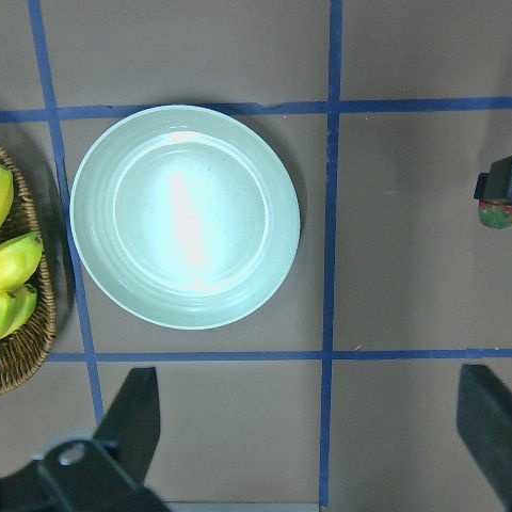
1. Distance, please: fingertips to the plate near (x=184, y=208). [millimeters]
From the fingertips, the distance to the plate near (x=184, y=208) comes to 305 mm.
